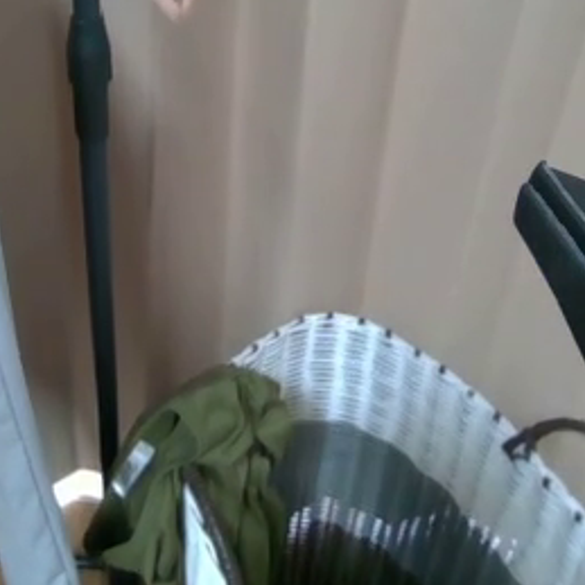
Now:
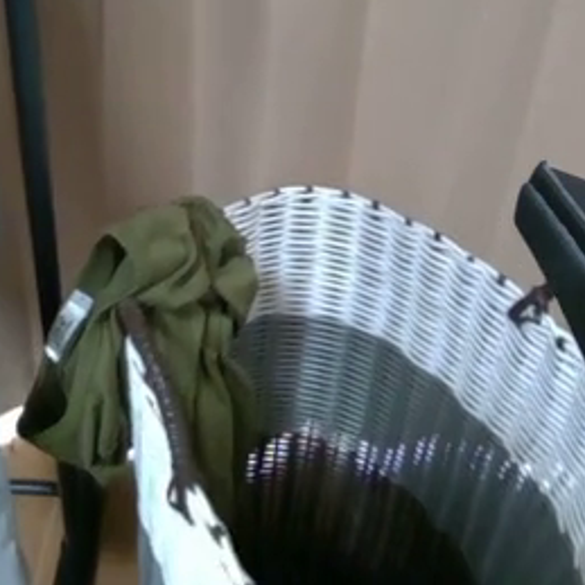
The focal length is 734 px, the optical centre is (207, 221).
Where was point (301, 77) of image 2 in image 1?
[326, 228]
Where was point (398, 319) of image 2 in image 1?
[407, 431]
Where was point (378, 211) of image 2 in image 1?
[390, 339]
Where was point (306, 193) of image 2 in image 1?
[326, 319]
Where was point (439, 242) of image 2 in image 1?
[444, 375]
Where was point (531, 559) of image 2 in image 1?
out of view
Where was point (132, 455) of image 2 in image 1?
[184, 571]
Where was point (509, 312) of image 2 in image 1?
[503, 446]
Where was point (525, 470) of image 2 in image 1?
[515, 578]
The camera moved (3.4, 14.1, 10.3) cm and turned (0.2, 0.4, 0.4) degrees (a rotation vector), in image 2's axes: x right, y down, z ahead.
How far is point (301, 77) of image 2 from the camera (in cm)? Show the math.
Same point in image 1: (326, 228)
Lens distortion: small
With the camera's turn undone = (326, 228) rotated by (-0.2, -0.4, -0.4) degrees = (321, 230)
Disparity in y = 230 - 77 = 153 px
Pixels from centre = 230 - 221 = 9 px
Depth = (focal length · move down - pixels from centre · move ahead) / disparity = (734 · 14.1 - 9 · 10.3) / 153 = (10349.4 - 92.7) / 153 = 10256.7 / 153 = 67.0 cm
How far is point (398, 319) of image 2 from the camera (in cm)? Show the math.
Same point in image 1: (407, 431)
Lens distortion: small
With the camera's turn undone = (407, 431) rotated by (-0.2, -0.4, -0.4) degrees = (403, 432)
Disparity in y = 432 - 319 = 113 px
Pixels from centre = 432 - 221 = 211 px
Depth = (focal length · move down - pixels from centre · move ahead) / disparity = (734 · 14.1 - 211 · 10.3) / 113 = (10349.4 - 2173.3) / 113 = 8176.1 / 113 = 72.4 cm
